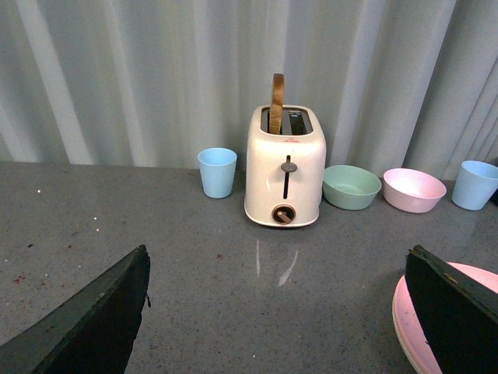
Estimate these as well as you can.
The approach depth from the fingertips to the toaster is about fourteen inches.
Relative to the end effector, the toaster falls on the right.
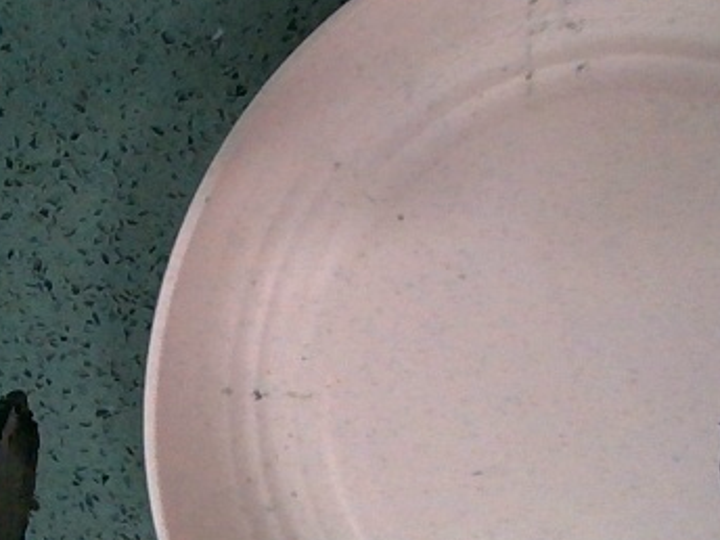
The approach depth from the fingertips to the cream plate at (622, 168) is about four inches.
Relative to the end effector, the cream plate falls on the right.
